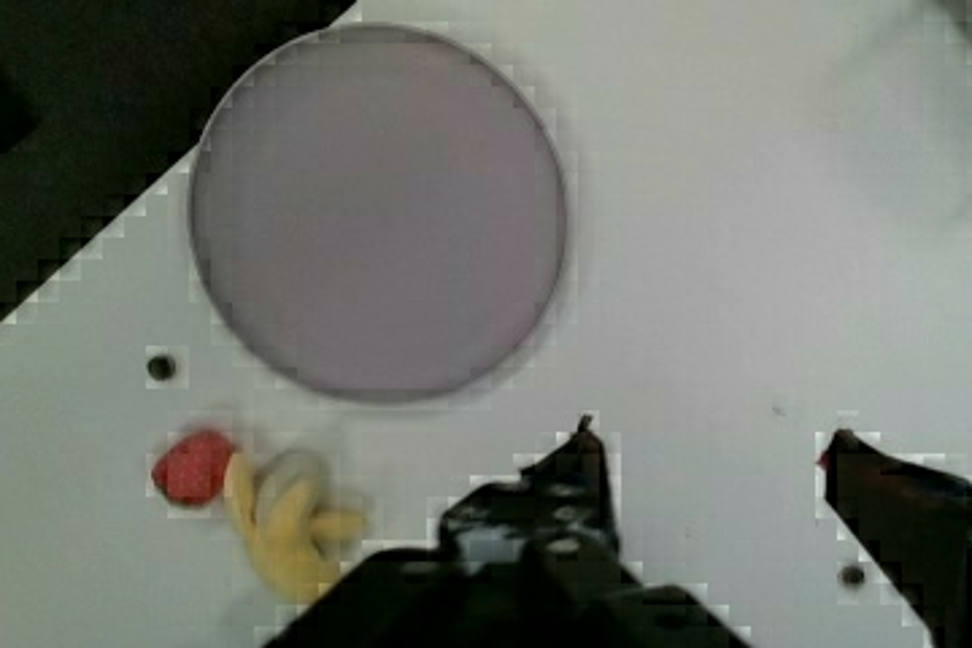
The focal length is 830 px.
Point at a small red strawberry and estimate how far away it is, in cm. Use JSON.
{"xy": [187, 468], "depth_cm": 54.5}
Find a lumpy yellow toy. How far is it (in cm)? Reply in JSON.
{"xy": [290, 519], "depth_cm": 53.4}
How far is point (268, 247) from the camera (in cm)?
53.2
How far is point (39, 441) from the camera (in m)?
0.548
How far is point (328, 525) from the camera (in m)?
0.543
